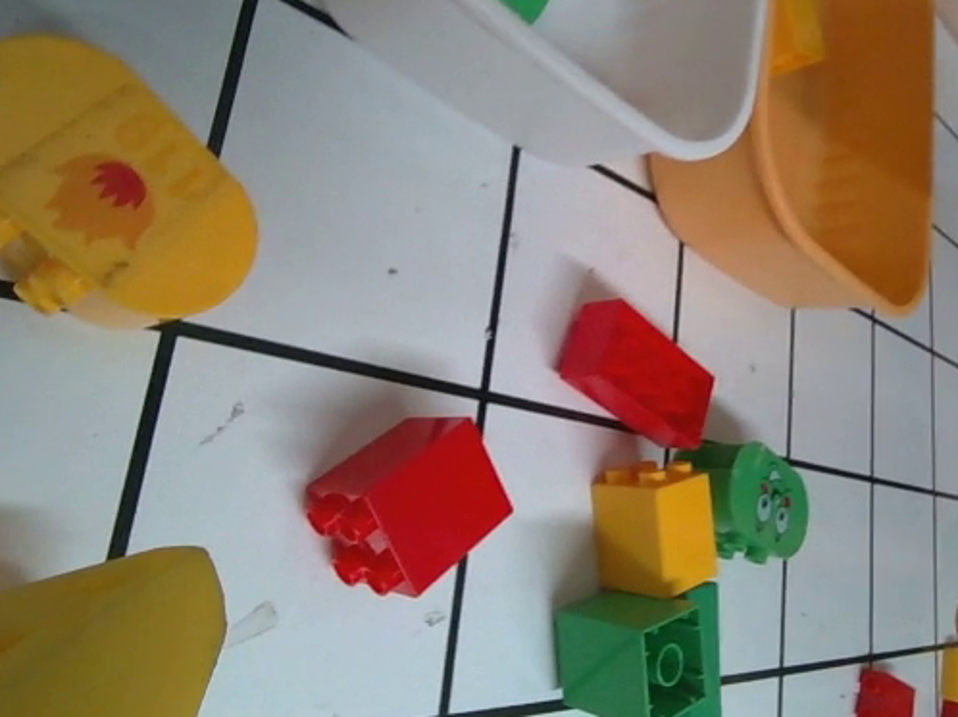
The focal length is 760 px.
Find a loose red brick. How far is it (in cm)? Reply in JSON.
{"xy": [406, 498], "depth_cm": 19.4}
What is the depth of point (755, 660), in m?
0.35
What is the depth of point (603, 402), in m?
0.28
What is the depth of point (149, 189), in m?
0.16
